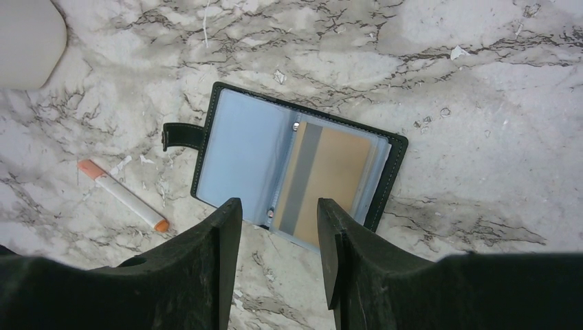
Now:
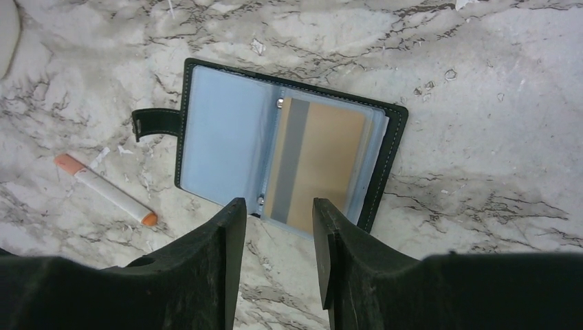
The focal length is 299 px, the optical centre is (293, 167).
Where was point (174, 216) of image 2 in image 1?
[186, 224]
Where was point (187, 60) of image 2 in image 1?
[215, 84]
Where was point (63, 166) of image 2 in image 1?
[85, 170]
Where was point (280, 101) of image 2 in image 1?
[296, 124]
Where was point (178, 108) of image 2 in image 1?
[202, 124]
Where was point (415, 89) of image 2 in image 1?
[415, 122]
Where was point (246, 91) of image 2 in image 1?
[266, 114]
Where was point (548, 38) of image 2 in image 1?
[526, 88]
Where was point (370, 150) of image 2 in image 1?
[374, 172]
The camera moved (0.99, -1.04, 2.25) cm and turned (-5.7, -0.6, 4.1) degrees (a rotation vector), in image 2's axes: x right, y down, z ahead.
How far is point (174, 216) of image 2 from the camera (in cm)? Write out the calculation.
Match in image 1: (186, 224)
Lens distortion: small
Without the rotation = (186, 224) rotated by (5.7, 0.6, -4.1) degrees = (194, 201)
Parallax in x = 194 - 174 = 20 px
Pixels from centre = 194 - 293 = -99 px
Depth = (focal length * move right - pixels from centre * move ahead) / parallax = (299 * 0.99 - (-99) * 2.25) / 20 = (296.01 - (-222.75)) / 20 = 518.76 / 20 = 25.9 cm
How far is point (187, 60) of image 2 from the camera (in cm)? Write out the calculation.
Match in image 1: (215, 84)
Lens distortion: small
Without the rotation = (215, 84) rotated by (5.7, 0.6, -4.1) degrees = (209, 57)
Parallax in x = 209 - 187 = 22 px
Pixels from centre = 209 - 293 = -84 px
Depth = (focal length * move right - pixels from centre * move ahead) / parallax = (299 * 0.99 - (-84) * 2.25) / 22 = (296.01 - (-189)) / 22 = 485.01 / 22 = 22.0 cm
